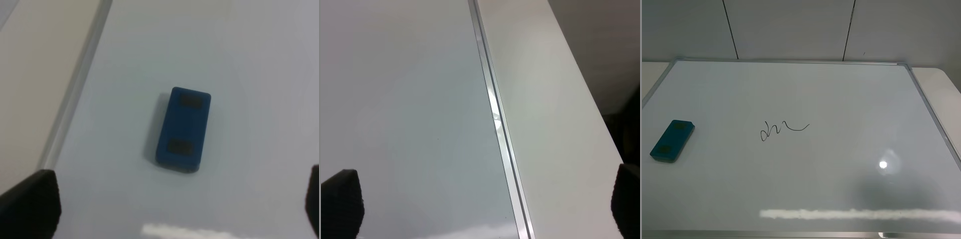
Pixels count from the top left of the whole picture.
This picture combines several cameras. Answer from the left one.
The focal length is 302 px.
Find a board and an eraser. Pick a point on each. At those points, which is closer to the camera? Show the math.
Board: at (249, 65), depth ≈ 46.7 cm
Eraser: at (183, 130), depth ≈ 38.7 cm
Comparison: 38.7 < 46.7
Closer to the camera: eraser
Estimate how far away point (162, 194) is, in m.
0.37
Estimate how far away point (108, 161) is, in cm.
39.3
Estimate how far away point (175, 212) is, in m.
0.36
